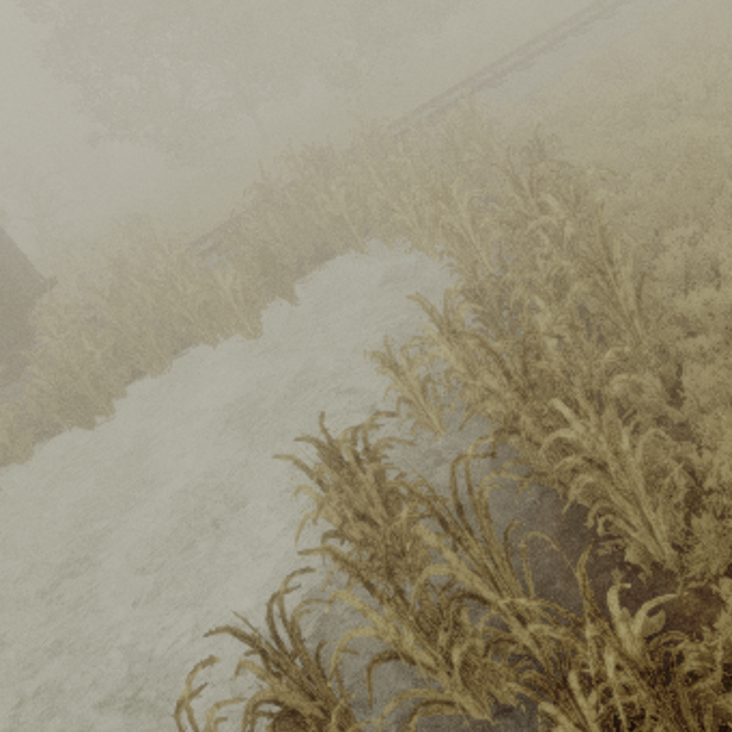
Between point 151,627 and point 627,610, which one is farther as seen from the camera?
point 151,627

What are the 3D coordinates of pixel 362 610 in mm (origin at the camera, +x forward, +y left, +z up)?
(4666, -27, -1452)

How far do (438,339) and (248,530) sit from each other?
139 inches

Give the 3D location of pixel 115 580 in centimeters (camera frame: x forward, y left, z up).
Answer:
(972, 300, -250)

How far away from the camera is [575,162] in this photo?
10863 millimetres

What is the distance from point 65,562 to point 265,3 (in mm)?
19858

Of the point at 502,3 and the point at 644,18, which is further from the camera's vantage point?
the point at 502,3

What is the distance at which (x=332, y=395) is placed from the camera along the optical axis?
10.4 m

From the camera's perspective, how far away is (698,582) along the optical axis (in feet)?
16.0

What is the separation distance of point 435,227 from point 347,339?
96.6 inches

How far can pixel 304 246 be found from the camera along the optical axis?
49.1ft

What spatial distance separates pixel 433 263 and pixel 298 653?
787cm

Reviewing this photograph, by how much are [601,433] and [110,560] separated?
746 cm

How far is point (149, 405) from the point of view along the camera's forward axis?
45.1 feet

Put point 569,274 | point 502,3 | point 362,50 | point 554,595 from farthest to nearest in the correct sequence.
point 502,3 > point 362,50 > point 569,274 > point 554,595

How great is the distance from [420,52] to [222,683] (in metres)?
27.8

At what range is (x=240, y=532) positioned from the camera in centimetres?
896

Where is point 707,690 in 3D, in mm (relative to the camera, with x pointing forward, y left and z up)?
(3879, -1870, -1710)

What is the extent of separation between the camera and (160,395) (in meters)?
13.9

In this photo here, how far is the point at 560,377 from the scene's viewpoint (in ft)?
16.2

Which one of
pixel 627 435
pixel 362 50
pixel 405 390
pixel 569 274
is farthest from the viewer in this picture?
pixel 362 50

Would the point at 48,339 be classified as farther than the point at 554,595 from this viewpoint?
Yes

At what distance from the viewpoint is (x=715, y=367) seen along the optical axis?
587cm
